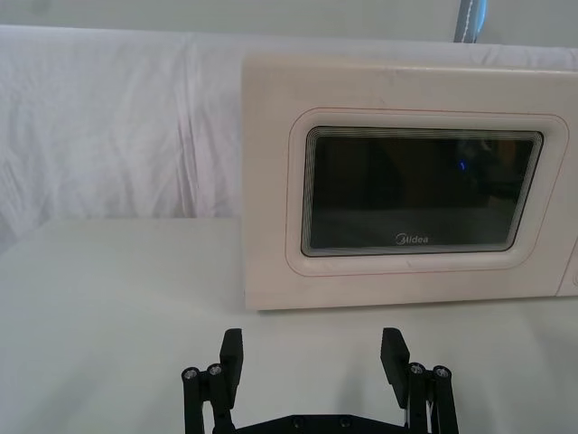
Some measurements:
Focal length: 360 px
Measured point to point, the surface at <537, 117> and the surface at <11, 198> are 32.3 inches apart.
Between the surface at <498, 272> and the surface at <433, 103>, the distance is 8.2 inches.
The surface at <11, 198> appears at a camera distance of 26.0 inches.
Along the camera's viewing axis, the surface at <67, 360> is 12.9 inches out.
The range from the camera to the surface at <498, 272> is 15.3 inches.
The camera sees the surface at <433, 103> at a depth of 12.0 inches.
